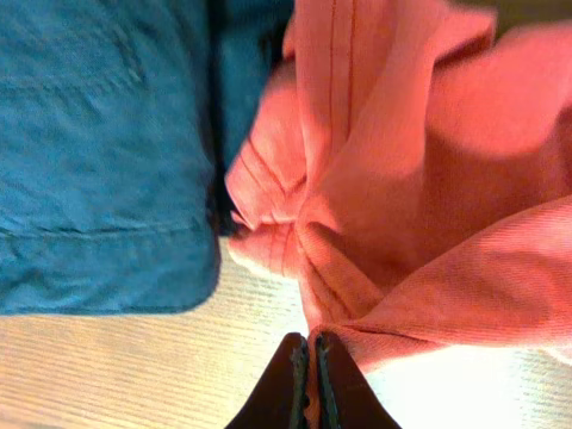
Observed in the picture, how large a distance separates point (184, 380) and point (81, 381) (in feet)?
0.269

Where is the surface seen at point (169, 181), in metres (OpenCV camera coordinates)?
(-0.038, -0.011, 0.129)

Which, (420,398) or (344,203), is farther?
(420,398)

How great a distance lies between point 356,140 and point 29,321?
0.857ft

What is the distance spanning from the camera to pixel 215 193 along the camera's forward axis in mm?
153

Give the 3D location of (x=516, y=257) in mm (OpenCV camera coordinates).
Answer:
(77, 15, 124)

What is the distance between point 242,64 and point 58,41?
54 millimetres

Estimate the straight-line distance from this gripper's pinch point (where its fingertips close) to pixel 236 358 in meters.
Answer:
0.153

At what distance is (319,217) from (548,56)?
93 millimetres

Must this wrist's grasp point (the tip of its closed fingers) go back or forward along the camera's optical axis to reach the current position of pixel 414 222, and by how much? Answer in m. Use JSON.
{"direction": "forward", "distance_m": 0.036}

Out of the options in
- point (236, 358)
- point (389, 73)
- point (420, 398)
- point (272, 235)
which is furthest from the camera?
point (236, 358)

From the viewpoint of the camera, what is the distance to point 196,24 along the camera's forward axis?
11.8 cm

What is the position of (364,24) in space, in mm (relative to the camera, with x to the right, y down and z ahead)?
(25, -61, 123)

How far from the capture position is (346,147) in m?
0.126

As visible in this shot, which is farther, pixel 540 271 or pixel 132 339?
pixel 132 339

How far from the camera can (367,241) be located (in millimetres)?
132

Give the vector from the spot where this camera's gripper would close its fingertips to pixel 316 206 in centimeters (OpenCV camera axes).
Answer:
(0.5, -3.6, 3.6)

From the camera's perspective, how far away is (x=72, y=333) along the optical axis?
0.263m

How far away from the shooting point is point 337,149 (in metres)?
0.130

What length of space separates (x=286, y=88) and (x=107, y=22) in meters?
0.055

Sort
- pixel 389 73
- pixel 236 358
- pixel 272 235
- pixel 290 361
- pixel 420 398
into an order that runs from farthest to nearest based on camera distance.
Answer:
pixel 236 358
pixel 420 398
pixel 272 235
pixel 389 73
pixel 290 361

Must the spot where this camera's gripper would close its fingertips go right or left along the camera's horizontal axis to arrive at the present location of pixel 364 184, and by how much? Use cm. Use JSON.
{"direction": "right", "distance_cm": 2.0}

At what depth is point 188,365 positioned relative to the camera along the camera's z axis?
0.811 feet

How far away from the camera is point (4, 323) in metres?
0.278

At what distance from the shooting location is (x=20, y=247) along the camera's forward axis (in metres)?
0.153

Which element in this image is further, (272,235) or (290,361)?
(272,235)

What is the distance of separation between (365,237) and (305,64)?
6.1 centimetres
